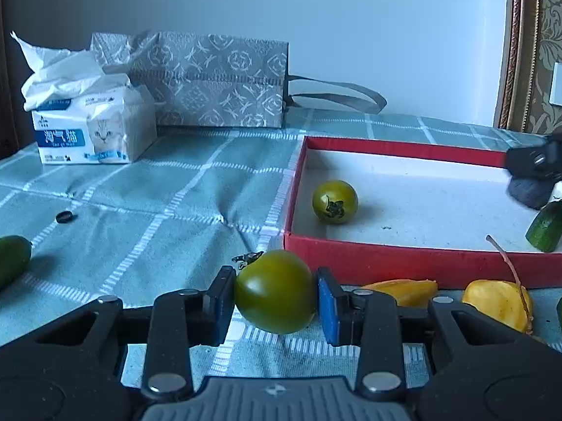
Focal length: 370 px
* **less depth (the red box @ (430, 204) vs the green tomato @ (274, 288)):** The green tomato
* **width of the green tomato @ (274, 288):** 3.1 cm
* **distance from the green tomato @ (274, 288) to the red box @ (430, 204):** 23.0 cm
